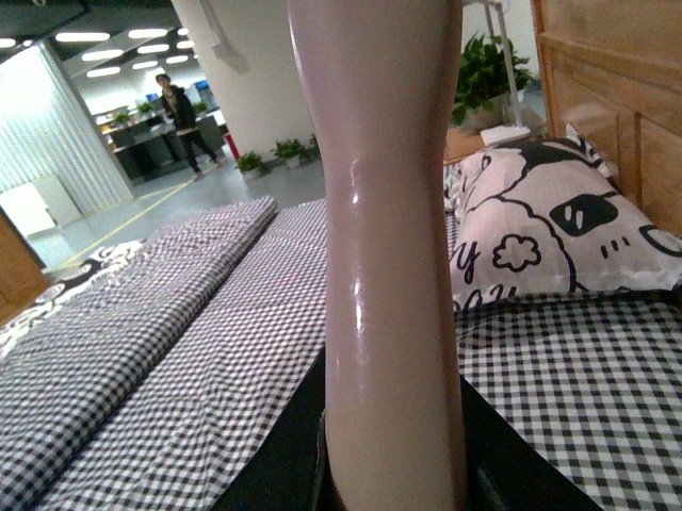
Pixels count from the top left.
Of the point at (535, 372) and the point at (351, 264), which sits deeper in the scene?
the point at (535, 372)
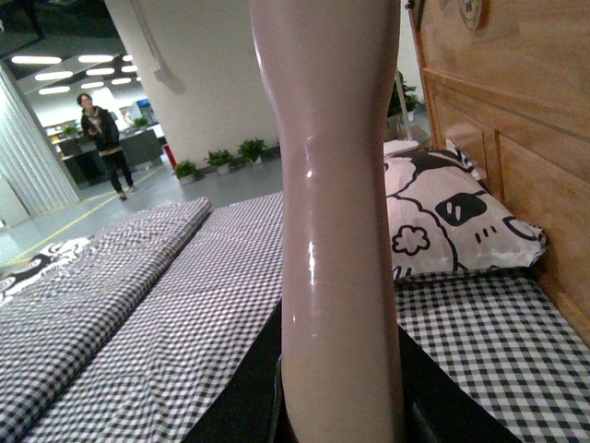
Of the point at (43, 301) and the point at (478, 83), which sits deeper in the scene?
the point at (43, 301)
